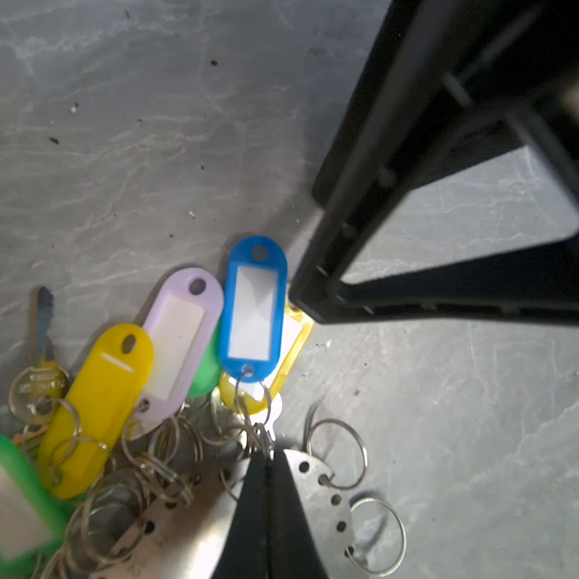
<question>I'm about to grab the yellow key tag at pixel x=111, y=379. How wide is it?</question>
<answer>20 millimetres</answer>
